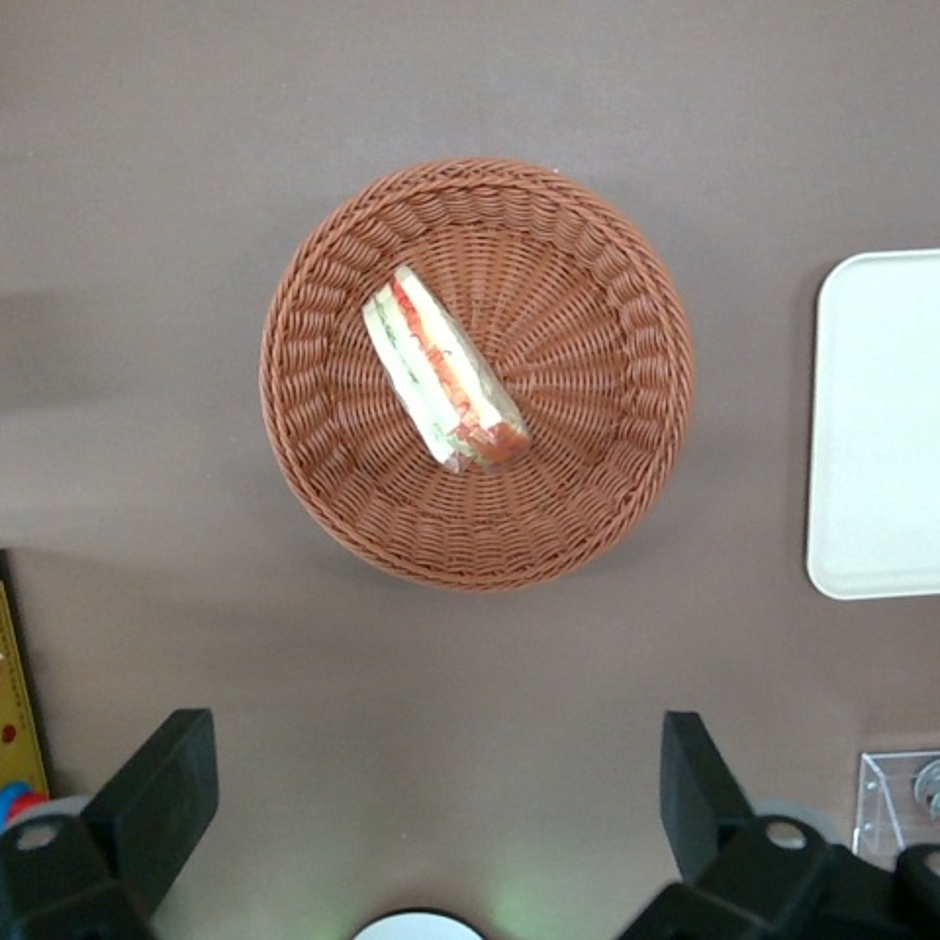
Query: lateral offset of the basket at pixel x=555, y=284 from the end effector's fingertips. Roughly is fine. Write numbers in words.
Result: Right five centimetres
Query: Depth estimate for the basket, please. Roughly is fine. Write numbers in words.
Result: Fifty-four centimetres
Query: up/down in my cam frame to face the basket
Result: Up
